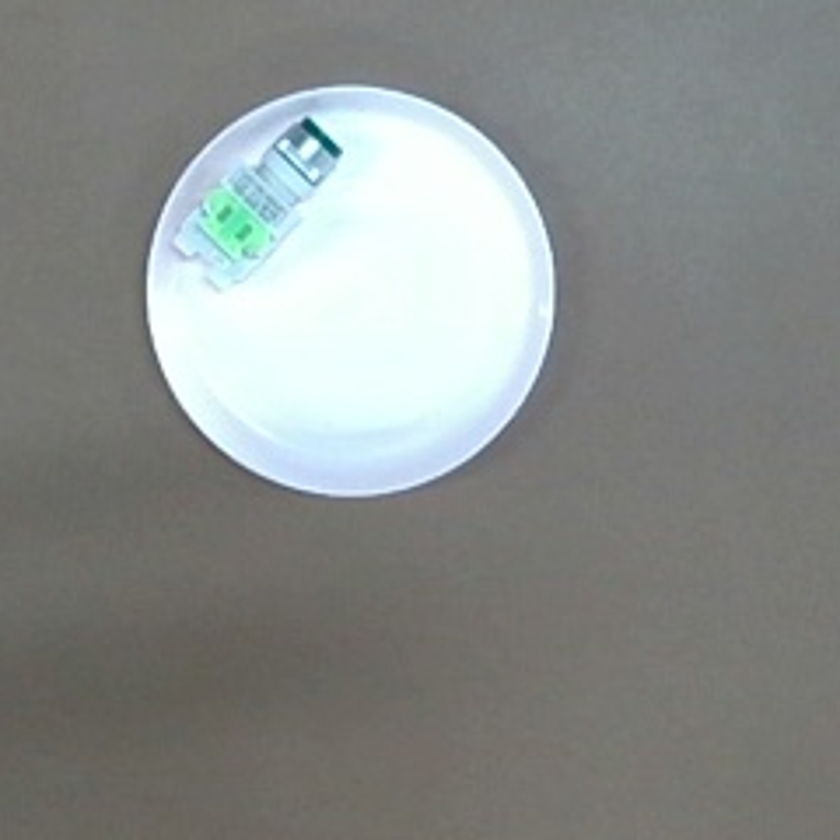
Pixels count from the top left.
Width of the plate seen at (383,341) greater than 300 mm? no
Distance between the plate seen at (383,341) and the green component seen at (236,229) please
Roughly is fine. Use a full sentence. Measured in 3D, the distance from the plate seen at (383,341) to the green component seen at (236,229) is 86 mm.
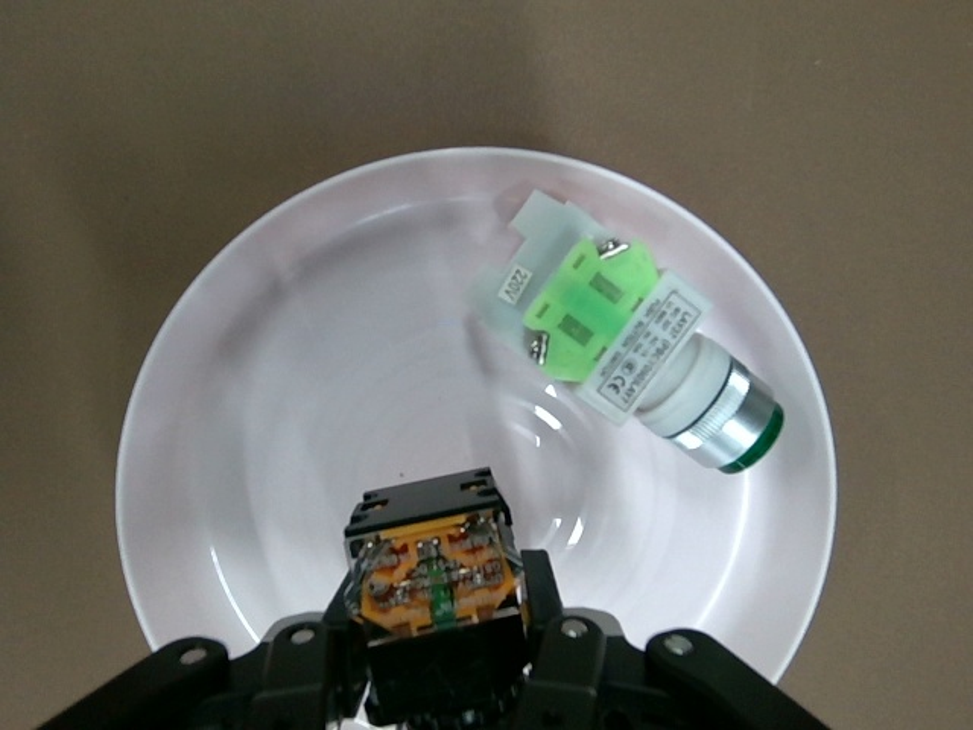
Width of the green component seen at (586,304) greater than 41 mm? no
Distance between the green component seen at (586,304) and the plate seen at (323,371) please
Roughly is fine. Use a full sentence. Measured in 3D, the distance from the green component seen at (586,304) to the plate seen at (323,371) is 74 mm.
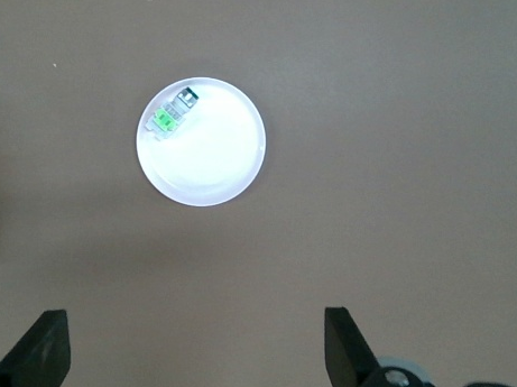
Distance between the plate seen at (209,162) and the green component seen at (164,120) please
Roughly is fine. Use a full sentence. Measured in 3D, the distance from the plate seen at (209,162) to the green component seen at (164,120) is 91 mm.
